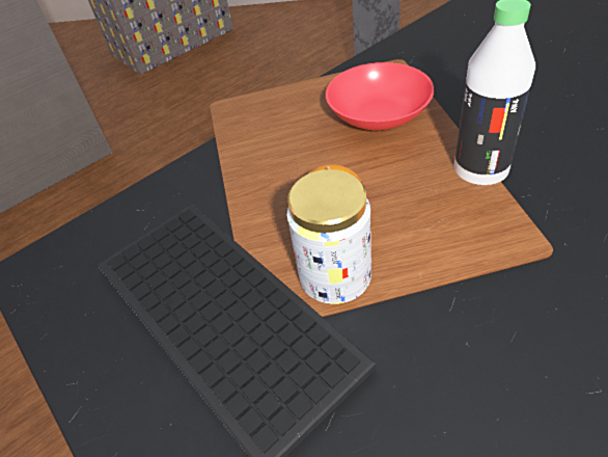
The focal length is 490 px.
* **depth to the spot at pixel (283, 439):** 39.6 centimetres
* **the jar @ (331, 235) depth (from camera):** 41.6 centimetres
* **farther item, the bowl @ (380, 95) vs the spot at pixel (324, 220):** the bowl @ (380, 95)
* **camera-to-bottle @ (495, 97) distance:** 49.6 centimetres
